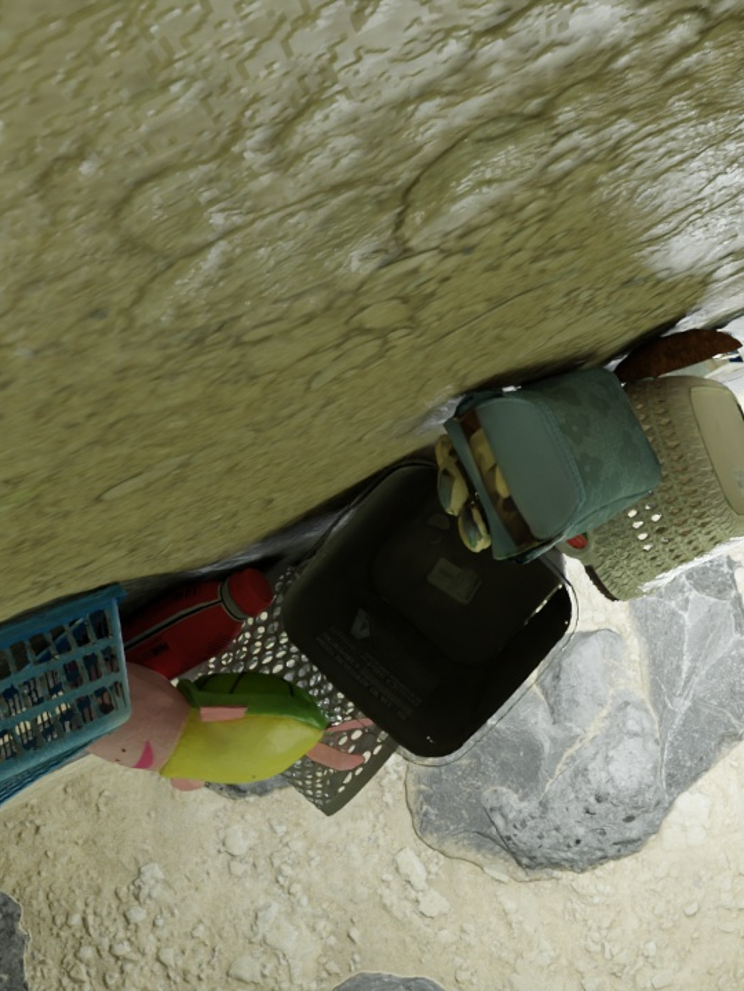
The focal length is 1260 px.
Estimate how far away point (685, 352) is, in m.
1.002
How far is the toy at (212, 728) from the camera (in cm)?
99.7
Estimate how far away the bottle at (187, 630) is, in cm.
101.9
